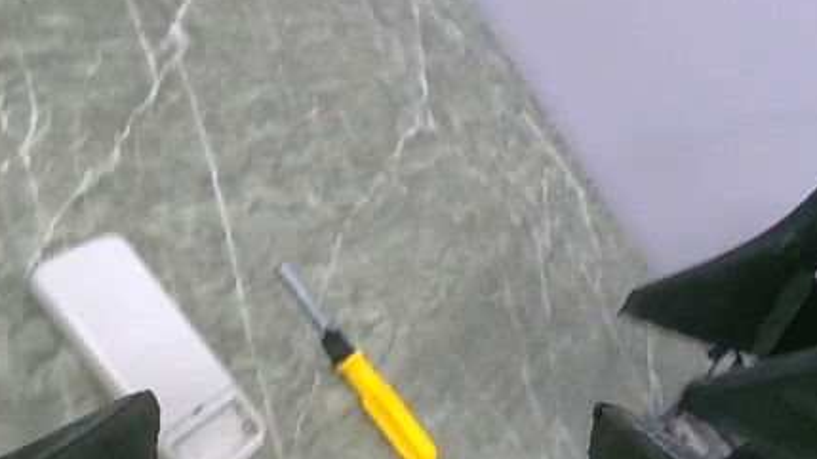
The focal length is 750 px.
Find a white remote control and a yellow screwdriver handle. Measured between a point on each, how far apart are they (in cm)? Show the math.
White remote control: pixel (96, 290), depth ≈ 35.7 cm
Yellow screwdriver handle: pixel (385, 408), depth ≈ 44.0 cm
Offset across the image ≈ 15.2 cm
Depth offset = 44.0 - 35.7 = 8.3 cm
Total distance = √(offset across the image² + depth offset²) = √(15.2² + 8.3²) = 17.3 cm
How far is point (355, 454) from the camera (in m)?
0.431
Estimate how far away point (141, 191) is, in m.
0.418
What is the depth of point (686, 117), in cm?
70.2
